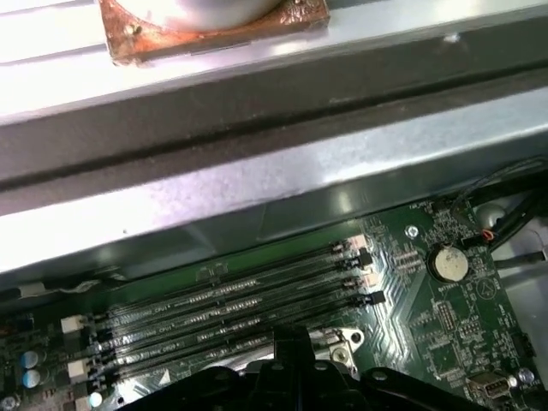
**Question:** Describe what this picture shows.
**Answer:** A green computer motherboard with long dark memory slots and a round battery sits below wide metal bars, with part of a black gripper at the bottom edge and a copper-coloured block at the top.

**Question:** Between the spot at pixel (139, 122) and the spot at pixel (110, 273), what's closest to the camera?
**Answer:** The spot at pixel (139, 122)

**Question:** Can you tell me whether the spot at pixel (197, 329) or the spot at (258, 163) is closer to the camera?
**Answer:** The spot at (258, 163)

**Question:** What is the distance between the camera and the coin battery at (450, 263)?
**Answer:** 0.19 m

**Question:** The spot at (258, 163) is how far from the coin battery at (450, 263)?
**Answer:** 0.18 m

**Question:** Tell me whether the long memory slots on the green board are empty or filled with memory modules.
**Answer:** The visible memory slots look empty.

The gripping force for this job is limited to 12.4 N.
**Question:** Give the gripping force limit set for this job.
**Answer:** The gripping force limit is 12.4 N.

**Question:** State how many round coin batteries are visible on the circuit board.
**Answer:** One coin battery

